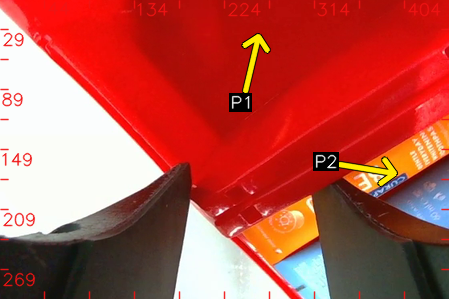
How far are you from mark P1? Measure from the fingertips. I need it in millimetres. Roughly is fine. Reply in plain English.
I estimate 74 mm.
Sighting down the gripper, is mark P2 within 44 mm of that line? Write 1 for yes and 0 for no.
0
